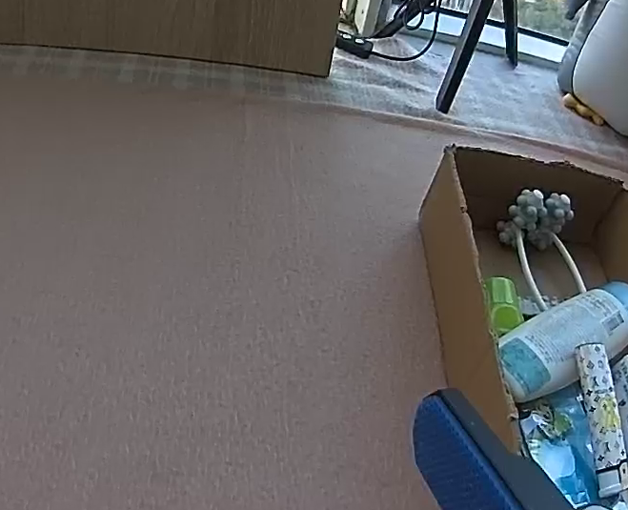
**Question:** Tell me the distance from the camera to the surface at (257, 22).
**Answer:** 49.2 centimeters.

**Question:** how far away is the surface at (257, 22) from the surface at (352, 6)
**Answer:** 16.3 centimeters.

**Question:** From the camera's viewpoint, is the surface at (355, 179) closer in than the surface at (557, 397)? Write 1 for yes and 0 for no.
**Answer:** 0

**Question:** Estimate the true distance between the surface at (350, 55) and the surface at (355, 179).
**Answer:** 19.9 centimeters.

